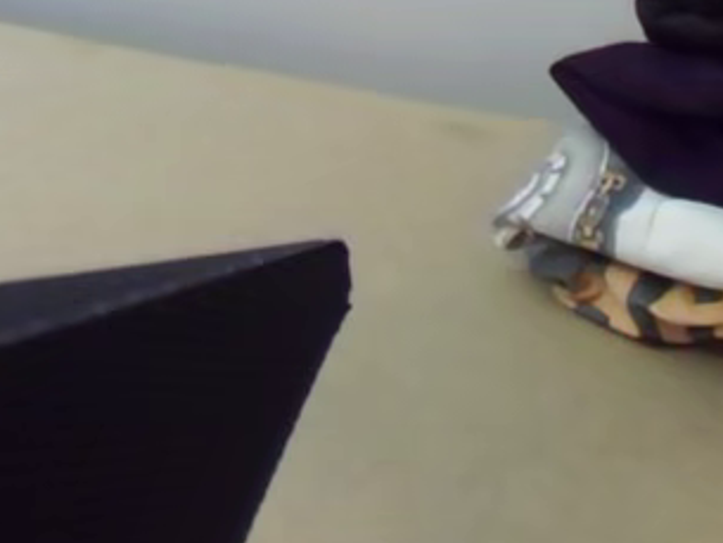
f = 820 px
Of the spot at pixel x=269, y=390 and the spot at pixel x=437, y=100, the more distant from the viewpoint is the spot at pixel x=437, y=100.
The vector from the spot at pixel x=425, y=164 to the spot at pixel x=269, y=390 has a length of 38.8 centimeters.
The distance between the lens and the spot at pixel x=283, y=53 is 61.7 centimeters.
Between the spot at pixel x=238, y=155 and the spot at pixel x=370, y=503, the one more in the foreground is the spot at pixel x=370, y=503.
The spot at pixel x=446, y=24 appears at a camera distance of 58.2 centimeters.
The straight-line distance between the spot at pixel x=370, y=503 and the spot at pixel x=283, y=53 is 43.5 centimeters.
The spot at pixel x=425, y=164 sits 47.3 centimeters from the camera.
